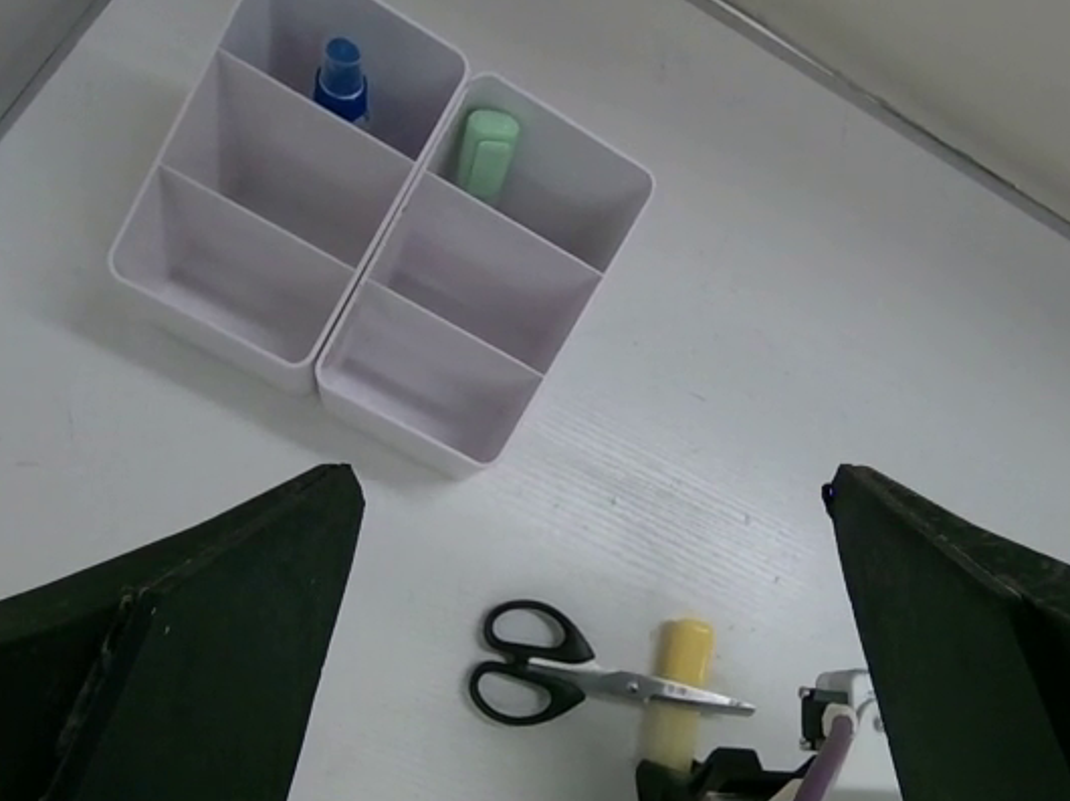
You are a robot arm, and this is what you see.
1. To shove the blue-capped bottle at (340,79) toward the middle of the image, which side of it do you press on, right or left?
Left
2. A person stands in front of the camera, facing it. Which of their hands, left or right, is nearer to the blue-capped bottle at (340,79)?
Right
